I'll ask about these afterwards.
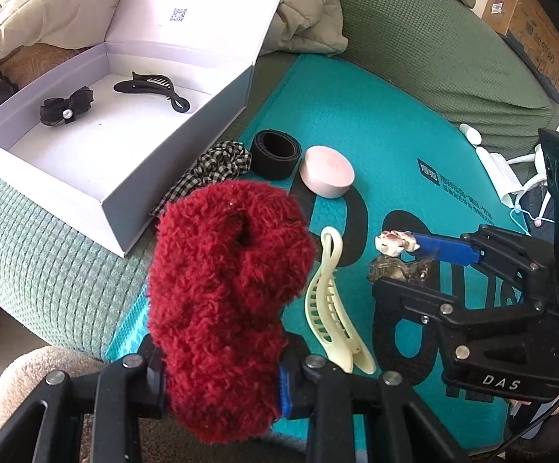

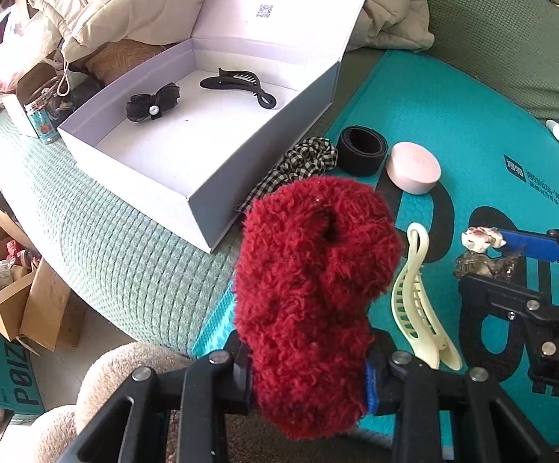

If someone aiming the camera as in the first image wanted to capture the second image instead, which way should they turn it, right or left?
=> Left
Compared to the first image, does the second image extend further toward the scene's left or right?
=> Left
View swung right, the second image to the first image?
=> Yes
